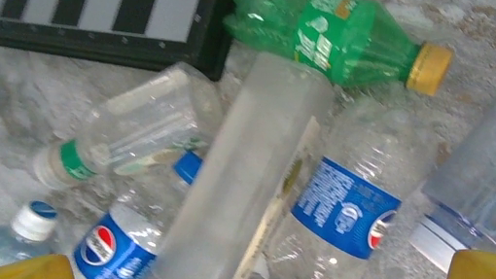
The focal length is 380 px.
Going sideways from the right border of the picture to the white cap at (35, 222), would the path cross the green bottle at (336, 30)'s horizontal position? yes
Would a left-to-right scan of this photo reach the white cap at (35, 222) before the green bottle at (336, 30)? yes
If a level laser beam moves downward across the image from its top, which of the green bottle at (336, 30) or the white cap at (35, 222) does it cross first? the green bottle
